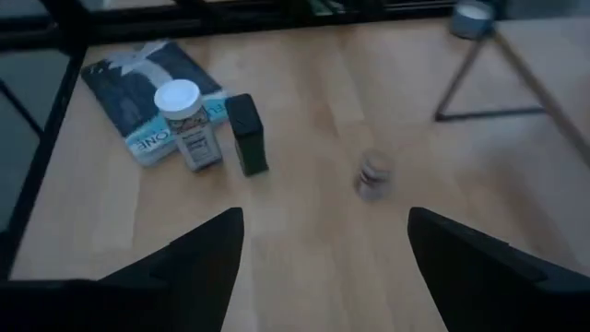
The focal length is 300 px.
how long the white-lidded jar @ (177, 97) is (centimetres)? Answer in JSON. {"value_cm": 10.8}
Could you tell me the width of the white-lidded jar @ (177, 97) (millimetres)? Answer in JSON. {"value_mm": 40}
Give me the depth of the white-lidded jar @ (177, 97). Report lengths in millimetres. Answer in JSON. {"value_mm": 296}
